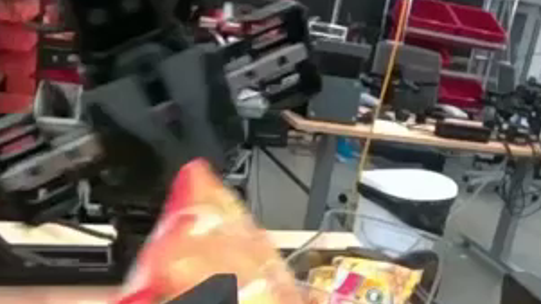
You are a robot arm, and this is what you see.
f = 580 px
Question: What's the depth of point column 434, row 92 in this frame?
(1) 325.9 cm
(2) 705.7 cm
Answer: (1) 325.9 cm

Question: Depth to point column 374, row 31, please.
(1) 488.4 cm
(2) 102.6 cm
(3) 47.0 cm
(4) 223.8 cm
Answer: (1) 488.4 cm

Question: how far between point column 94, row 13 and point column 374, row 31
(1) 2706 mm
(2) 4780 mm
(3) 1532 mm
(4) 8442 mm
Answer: (2) 4780 mm

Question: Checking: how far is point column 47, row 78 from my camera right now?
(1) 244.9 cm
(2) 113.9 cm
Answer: (1) 244.9 cm

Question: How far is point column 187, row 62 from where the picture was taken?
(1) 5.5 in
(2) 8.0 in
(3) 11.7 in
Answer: (3) 11.7 in

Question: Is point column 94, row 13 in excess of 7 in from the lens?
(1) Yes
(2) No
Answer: (1) Yes

